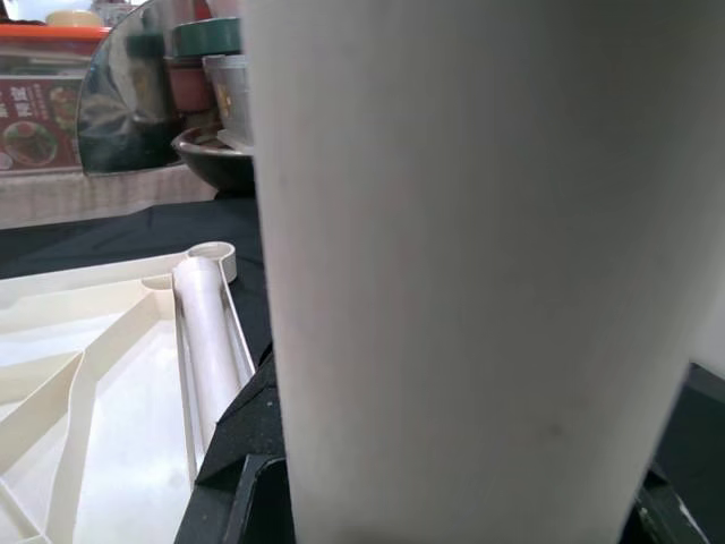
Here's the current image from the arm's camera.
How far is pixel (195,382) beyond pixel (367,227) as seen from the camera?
about 28.9 centimeters
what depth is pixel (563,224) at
about 4.2 centimeters
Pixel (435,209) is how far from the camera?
about 4.2 centimeters
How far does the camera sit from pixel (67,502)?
about 26.0 centimeters
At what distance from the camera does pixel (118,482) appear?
about 27.3 centimeters
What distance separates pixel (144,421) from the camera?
about 31.8 centimeters
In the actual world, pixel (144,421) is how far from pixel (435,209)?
about 33.7 centimeters
